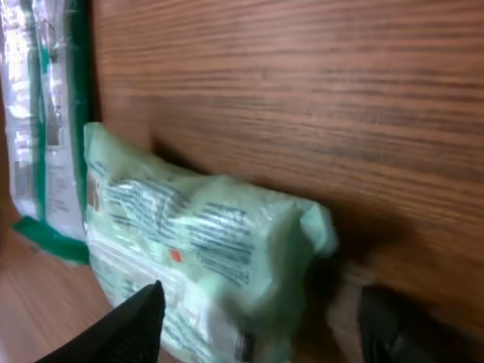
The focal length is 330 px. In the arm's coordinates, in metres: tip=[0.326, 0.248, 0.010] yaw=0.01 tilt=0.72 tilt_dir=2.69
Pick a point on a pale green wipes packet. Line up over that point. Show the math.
Pale green wipes packet: at (223, 233)
Where the gripper would land: (261, 300)
Offset right in the image ~ -0.011 m
Offset up in the image ~ 0.019 m
Image right, in the arm's axes = (cos(yaw), sin(yaw)) = (cos(0.01), sin(0.01)) = (1.000, 0.010)
Image up, in the arm's axes = (-sin(yaw), cos(yaw)) = (-0.010, 1.000)
Move = offset right * image right + offset up * image up = -0.011 * (1.000, 0.010) + 0.019 * (-0.010, 1.000) = (-0.011, 0.019) m
New position = tip + move = (0.326, 0.248) + (-0.011, 0.019) = (0.315, 0.267) m
Length of the move = sqrt((-0.011)**2 + 0.019**2) = 0.022 m
Lined up before the move (within 0.02 m)? 0.022 >= 0.02, so no
